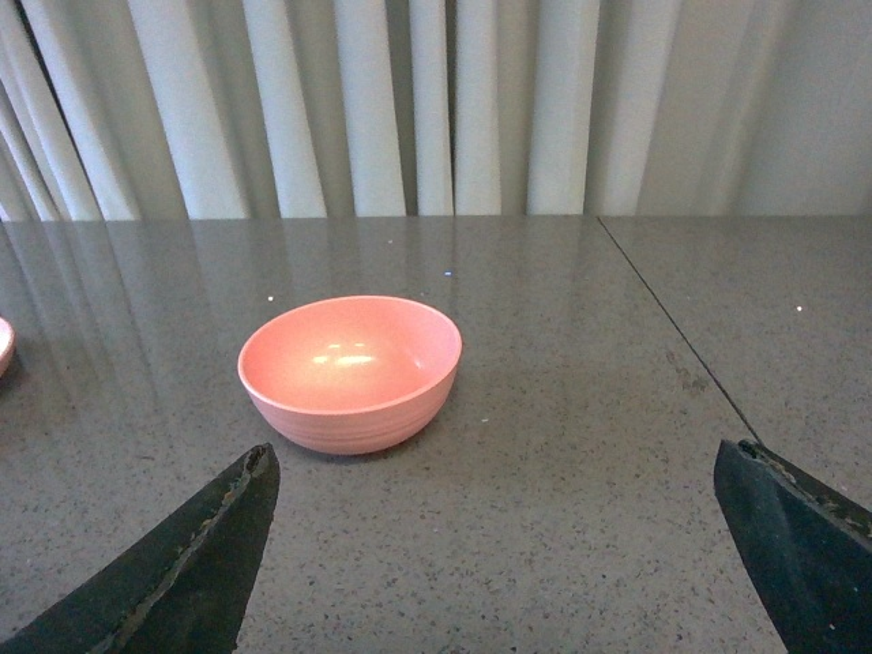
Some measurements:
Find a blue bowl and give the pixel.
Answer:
not visible
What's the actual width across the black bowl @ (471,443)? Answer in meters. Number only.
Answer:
no black bowl visible
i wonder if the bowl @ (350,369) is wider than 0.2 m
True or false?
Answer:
false
